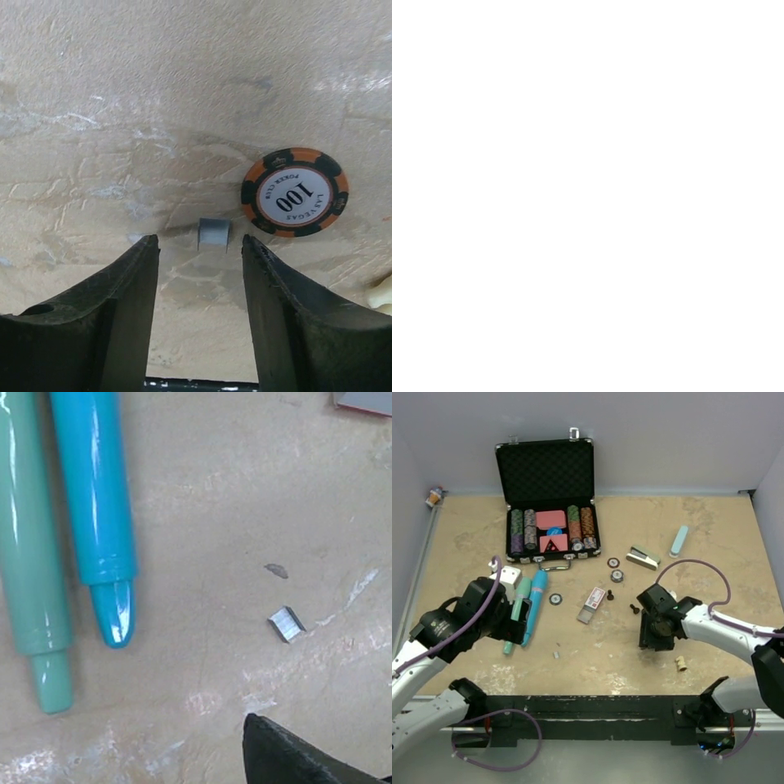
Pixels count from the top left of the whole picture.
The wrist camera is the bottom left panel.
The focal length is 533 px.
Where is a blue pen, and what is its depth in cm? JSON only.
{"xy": [88, 460], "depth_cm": 25.9}
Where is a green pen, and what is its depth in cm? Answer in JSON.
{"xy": [20, 522], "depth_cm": 26.3}
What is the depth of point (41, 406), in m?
0.28
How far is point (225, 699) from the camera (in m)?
0.31
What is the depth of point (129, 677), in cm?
30.8
